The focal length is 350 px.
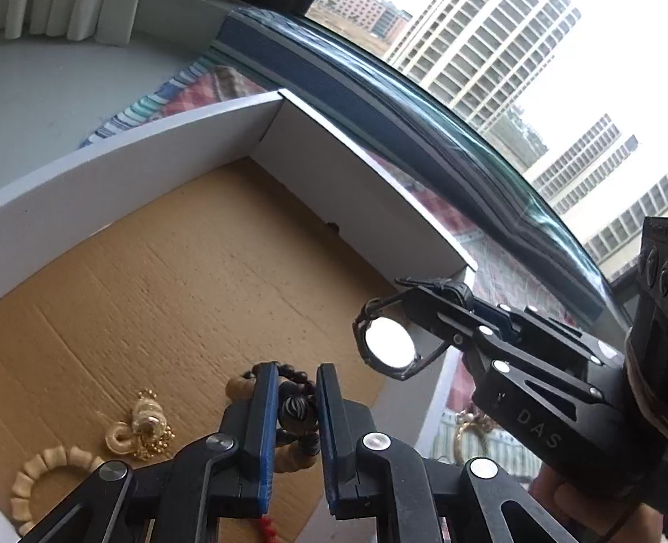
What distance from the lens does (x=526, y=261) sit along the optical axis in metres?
0.75

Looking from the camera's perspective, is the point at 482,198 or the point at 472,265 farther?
the point at 482,198

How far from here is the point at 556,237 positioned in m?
0.73

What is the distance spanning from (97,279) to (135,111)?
0.875 ft

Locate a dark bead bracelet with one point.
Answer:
(297, 412)

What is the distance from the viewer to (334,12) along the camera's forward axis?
0.59 m

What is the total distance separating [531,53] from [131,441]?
935mm

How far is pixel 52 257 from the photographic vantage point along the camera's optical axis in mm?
214

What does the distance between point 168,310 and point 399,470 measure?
0.803 ft

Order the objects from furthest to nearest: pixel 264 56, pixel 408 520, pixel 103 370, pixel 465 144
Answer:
pixel 465 144, pixel 264 56, pixel 103 370, pixel 408 520

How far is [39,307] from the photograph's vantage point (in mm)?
193

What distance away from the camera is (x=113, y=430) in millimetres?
181

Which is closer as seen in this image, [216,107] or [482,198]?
[216,107]

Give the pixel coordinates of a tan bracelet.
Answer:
(35, 471)

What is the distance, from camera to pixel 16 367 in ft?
0.53

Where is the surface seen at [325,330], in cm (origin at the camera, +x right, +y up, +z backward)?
(-0.8, -5.8, -34.0)

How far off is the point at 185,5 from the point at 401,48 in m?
0.45

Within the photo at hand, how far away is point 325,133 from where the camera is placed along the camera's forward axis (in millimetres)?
374

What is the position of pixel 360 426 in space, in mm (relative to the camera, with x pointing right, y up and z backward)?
(8, -41, -86)
